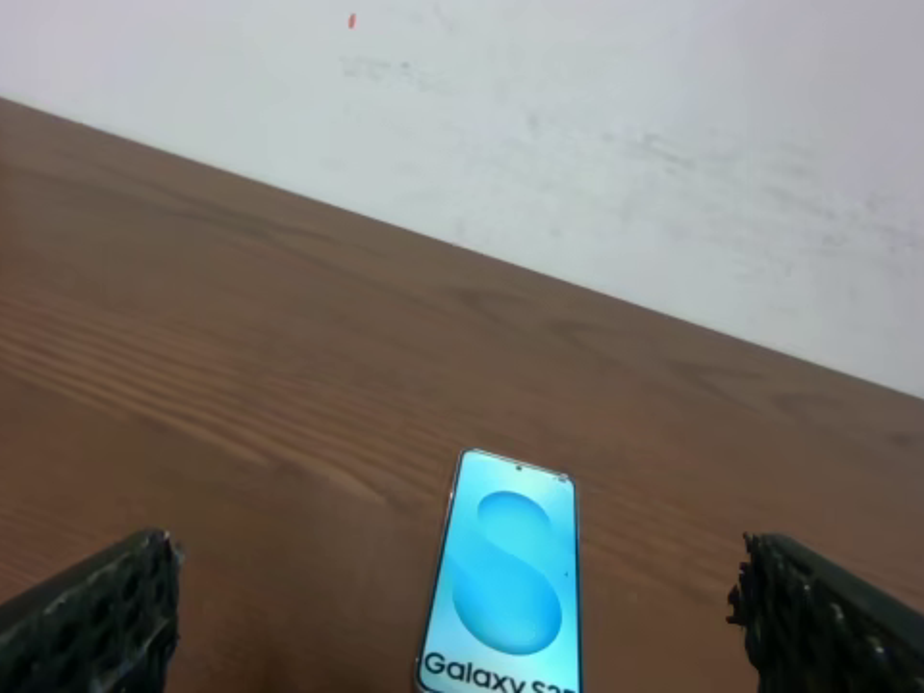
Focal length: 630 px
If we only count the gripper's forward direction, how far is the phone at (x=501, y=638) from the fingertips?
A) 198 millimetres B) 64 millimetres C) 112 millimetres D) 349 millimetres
C) 112 millimetres
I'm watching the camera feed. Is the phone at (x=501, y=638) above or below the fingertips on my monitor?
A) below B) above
A) below
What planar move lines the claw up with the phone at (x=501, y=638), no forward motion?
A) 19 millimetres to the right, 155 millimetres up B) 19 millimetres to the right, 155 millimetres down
B) 19 millimetres to the right, 155 millimetres down
